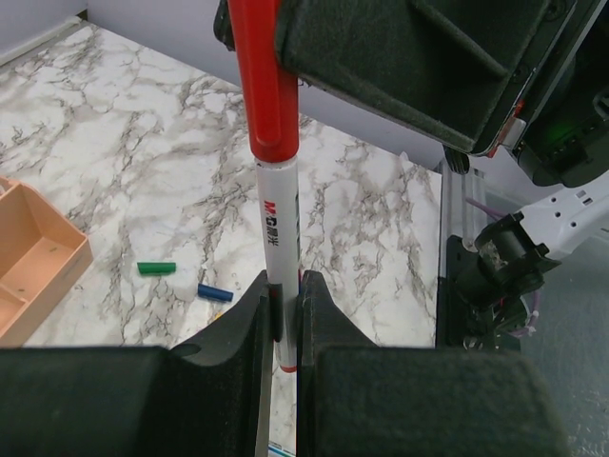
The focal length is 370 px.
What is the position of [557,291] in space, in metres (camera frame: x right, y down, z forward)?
(0.410, 0.096, 0.608)

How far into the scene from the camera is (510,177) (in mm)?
733

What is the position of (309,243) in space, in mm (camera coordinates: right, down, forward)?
(2, 14, 520)

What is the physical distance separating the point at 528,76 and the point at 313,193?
1.554ft

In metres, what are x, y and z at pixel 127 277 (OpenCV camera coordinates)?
(-0.202, 0.049, 0.414)

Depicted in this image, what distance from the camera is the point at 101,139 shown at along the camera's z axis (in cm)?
51.8

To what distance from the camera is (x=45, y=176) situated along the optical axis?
17.99 inches

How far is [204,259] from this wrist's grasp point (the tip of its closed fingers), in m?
0.329

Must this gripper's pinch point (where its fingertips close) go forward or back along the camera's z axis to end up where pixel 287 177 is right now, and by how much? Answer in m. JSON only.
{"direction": "back", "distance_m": 0.063}

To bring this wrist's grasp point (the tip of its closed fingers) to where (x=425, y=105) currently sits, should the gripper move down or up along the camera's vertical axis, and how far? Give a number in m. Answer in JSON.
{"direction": "up", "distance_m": 0.053}

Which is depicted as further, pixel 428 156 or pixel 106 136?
pixel 428 156

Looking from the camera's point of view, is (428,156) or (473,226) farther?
(428,156)

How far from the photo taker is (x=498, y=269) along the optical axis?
0.452 metres

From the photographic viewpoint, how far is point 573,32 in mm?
112

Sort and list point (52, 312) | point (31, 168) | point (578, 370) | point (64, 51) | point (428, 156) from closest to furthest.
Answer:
point (52, 312) → point (31, 168) → point (578, 370) → point (64, 51) → point (428, 156)

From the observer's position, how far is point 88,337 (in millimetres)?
366

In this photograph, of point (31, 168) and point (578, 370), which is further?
point (578, 370)

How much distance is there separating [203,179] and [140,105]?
0.177 metres

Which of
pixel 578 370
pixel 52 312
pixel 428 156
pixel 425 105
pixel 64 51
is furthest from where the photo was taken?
pixel 428 156

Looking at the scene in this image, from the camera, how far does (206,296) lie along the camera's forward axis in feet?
1.393

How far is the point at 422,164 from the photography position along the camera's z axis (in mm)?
751

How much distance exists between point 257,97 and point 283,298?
61 mm

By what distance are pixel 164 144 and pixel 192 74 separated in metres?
0.195

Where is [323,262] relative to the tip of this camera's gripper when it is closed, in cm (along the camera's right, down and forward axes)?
(2.8, 2.1, 35.9)

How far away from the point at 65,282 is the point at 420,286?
0.437m

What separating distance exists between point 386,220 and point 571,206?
254mm

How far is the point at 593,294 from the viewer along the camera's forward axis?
0.630m
